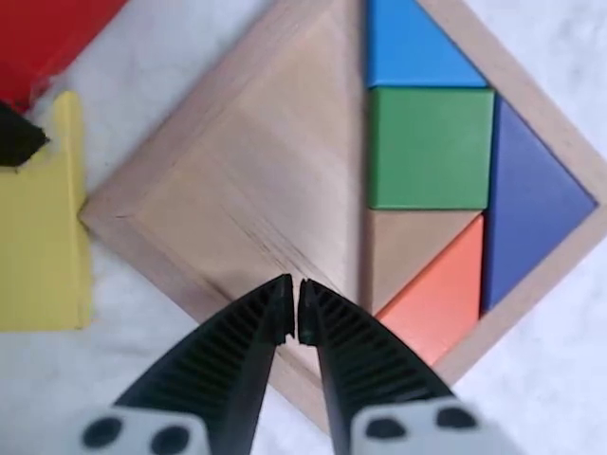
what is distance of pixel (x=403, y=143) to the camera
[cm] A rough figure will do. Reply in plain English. Pixel (x=403, y=143) sits about 12 cm away.
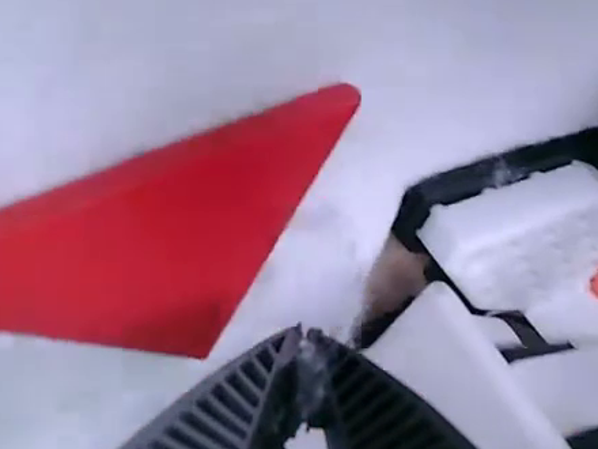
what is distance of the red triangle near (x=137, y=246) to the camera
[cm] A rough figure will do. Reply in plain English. The red triangle near (x=137, y=246) sits about 12 cm away.
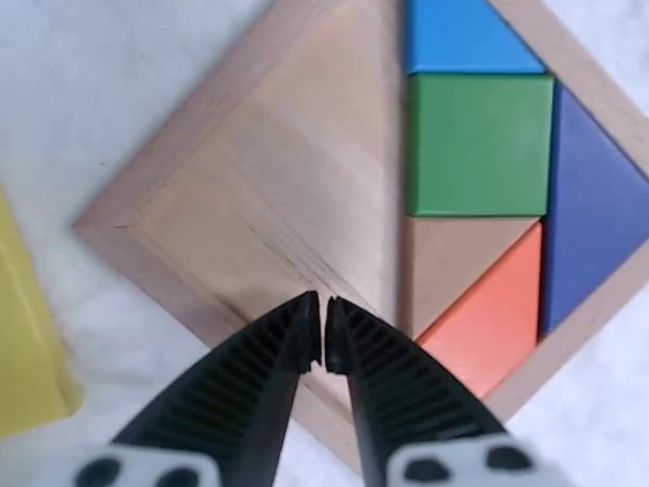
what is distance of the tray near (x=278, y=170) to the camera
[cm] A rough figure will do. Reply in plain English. The tray near (x=278, y=170) sits about 13 cm away.
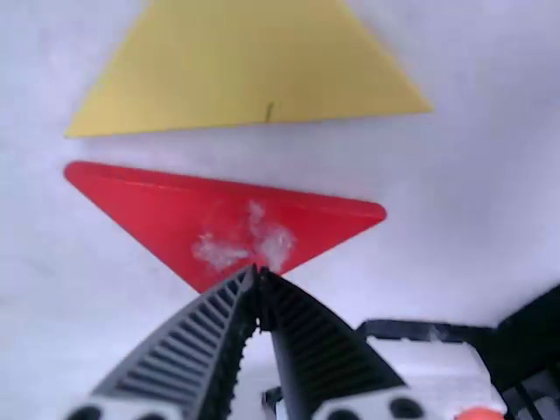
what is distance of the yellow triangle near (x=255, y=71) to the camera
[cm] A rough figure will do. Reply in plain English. The yellow triangle near (x=255, y=71) sits about 10 cm away.
